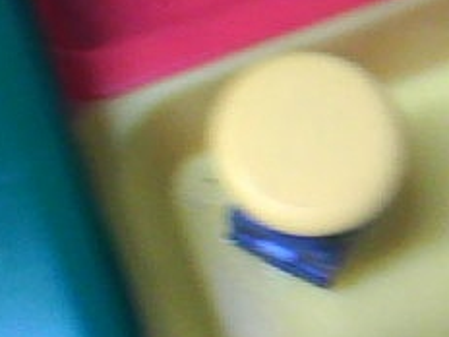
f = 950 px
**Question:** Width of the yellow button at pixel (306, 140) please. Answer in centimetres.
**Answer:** Something like 3.7 cm.

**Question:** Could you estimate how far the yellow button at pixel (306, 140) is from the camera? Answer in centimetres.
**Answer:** I'd say 19.2 cm.

